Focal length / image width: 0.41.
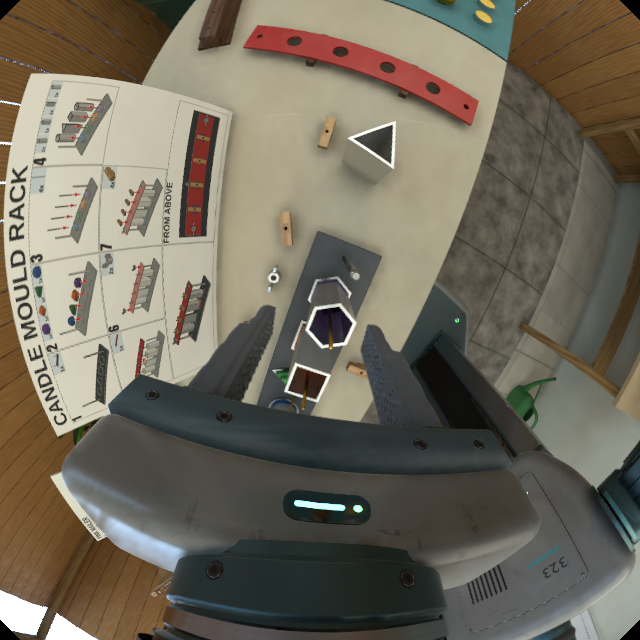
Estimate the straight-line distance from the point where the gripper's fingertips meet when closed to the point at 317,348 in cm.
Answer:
13.6

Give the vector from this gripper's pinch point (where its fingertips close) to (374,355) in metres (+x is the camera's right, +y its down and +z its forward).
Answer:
(0.036, 0.016, -0.039)

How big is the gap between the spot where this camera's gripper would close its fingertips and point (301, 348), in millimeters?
121

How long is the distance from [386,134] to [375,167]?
1.83 inches

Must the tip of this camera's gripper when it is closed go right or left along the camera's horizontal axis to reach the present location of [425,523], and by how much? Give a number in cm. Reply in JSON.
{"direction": "right", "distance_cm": 2.4}

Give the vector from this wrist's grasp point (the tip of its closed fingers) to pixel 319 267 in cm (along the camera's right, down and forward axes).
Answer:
(0.0, -8.3, 16.6)

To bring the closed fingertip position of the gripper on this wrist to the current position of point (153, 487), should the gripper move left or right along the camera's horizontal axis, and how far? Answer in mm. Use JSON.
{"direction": "left", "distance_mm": 34}

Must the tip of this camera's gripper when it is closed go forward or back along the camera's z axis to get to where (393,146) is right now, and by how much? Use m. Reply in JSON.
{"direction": "forward", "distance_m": 0.022}

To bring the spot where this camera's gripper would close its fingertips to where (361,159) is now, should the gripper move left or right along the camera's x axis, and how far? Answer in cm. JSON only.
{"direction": "right", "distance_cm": 5.0}

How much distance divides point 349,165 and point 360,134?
3.92 inches

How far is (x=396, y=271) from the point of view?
15.16 inches

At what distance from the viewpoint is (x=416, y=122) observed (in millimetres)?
304

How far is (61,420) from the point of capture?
0.654 feet

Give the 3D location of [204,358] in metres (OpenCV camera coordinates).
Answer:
(-0.192, 0.064, 0.408)

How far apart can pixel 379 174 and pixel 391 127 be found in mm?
65

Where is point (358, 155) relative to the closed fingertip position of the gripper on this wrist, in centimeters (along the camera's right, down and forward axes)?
(4.5, -19.7, 5.5)

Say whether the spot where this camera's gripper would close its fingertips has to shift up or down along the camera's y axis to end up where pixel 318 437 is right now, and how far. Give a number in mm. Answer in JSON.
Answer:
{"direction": "down", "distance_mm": 25}

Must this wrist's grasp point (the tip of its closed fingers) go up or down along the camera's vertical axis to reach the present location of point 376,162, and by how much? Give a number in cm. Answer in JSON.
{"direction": "up", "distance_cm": 18.0}

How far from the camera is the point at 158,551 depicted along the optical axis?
0.037 metres

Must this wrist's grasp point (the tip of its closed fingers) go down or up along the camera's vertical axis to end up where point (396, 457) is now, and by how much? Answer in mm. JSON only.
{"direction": "down", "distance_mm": 31}
